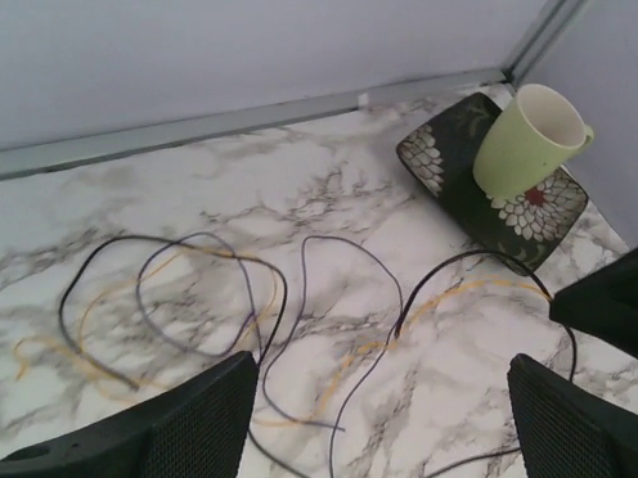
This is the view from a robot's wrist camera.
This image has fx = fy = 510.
Prompt: Along its longest axis, how long is the pale green cup? Roughly is fine. Tell me briefly.
Response: Probably 12 cm.

Prompt: Measure the width of the pale green cup from the image. Roughly is fine. Tell me briefly.
Response: Somewhere near 8 cm.

Prompt: Based on this photo, what's the distance between the dark flowered saucer at (526, 226) and the pale green cup at (538, 131)? Roughly is fine. Tell me briefly.
Response: Estimated: 12 cm.

